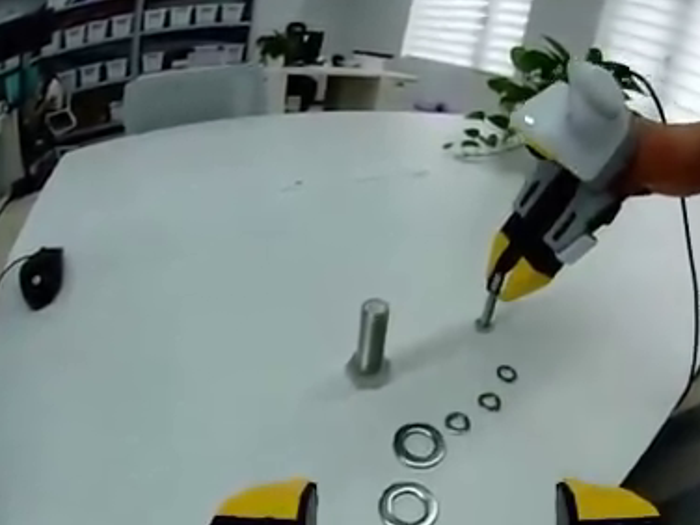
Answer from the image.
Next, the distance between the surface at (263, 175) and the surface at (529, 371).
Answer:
About 21 inches, straight-line.
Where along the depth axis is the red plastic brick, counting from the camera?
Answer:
I don't see the red plastic brick anywhere in the frame.
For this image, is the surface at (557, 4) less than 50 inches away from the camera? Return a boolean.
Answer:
False
